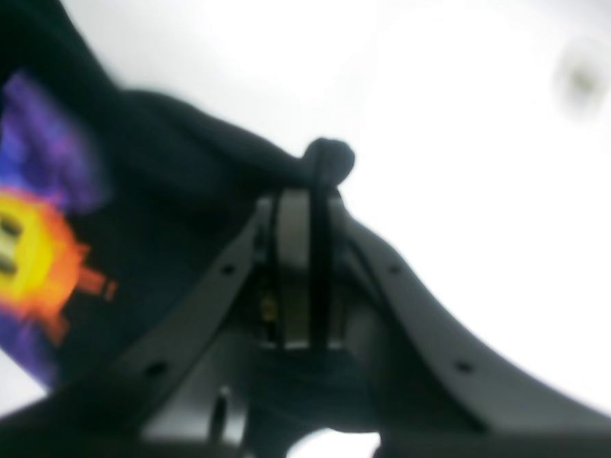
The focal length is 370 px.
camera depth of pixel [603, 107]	43 cm
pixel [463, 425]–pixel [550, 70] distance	50 cm
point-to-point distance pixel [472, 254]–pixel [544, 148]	16 cm
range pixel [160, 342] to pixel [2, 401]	30 cm
